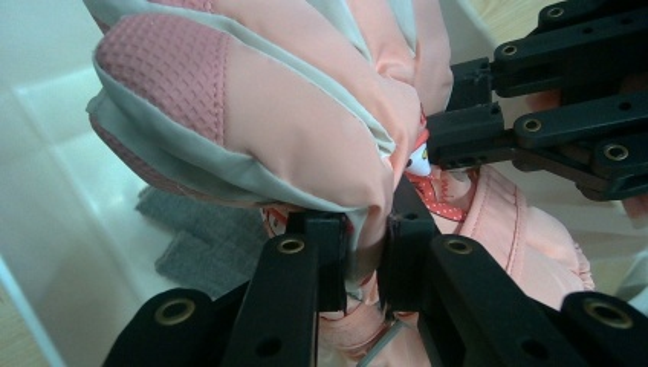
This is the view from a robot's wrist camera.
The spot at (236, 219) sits 0.223 metres from the camera.
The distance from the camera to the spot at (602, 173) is 0.090 metres.
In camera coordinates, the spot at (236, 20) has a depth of 0.070 metres.
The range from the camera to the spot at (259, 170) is 0.074 metres.
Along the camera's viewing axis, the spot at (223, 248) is 0.216 metres out.
